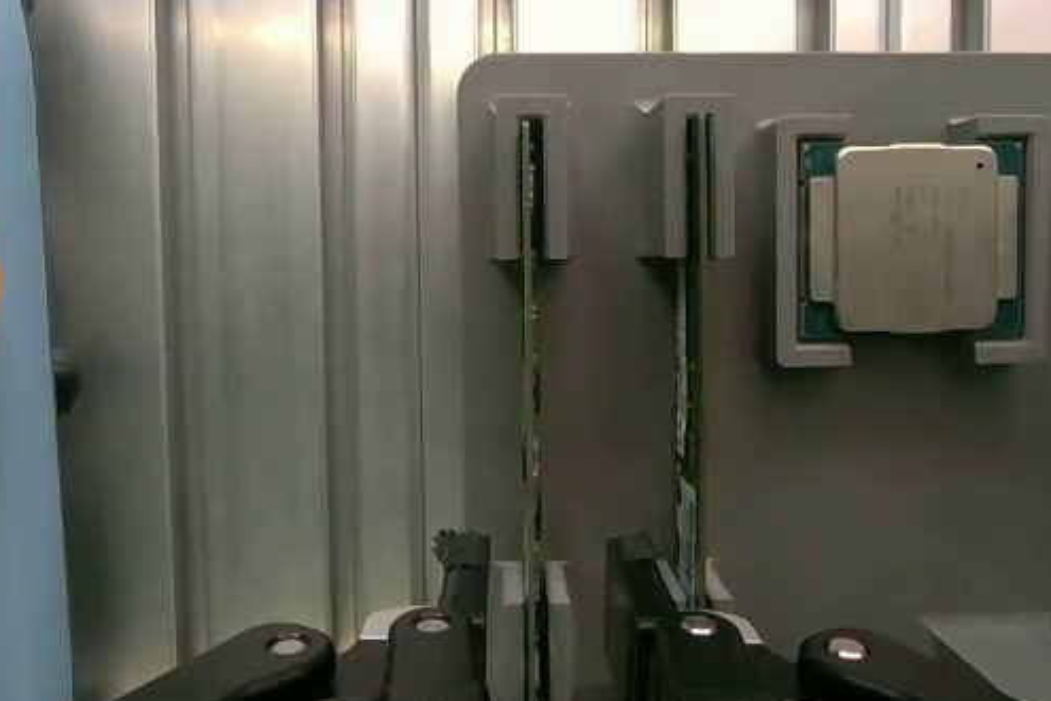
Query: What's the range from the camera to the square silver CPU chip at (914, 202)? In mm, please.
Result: 190 millimeters
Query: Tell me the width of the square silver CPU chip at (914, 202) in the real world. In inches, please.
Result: 1.5 inches
